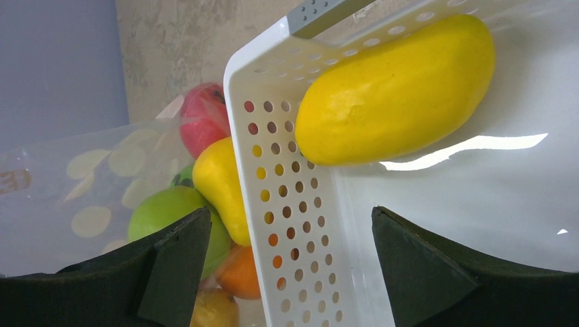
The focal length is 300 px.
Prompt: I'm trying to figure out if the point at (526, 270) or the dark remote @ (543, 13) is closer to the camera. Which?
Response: I can't see the dark remote here.

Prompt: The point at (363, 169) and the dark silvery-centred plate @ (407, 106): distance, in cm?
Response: This photo doesn't show any dark silvery-centred plate.

